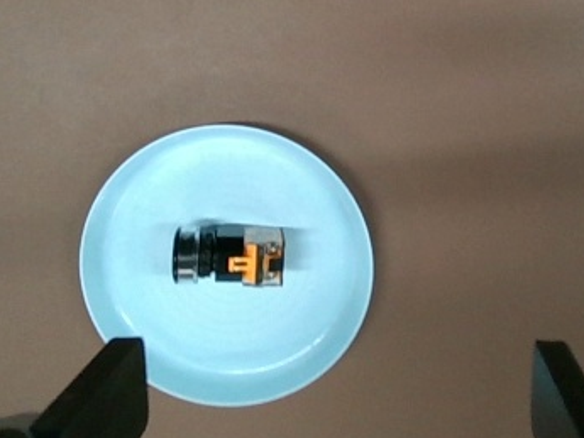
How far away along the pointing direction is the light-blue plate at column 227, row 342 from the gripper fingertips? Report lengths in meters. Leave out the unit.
0.264
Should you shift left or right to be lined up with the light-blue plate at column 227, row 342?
left
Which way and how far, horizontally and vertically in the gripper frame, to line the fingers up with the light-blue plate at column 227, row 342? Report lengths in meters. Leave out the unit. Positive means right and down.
[-0.093, 0.104]
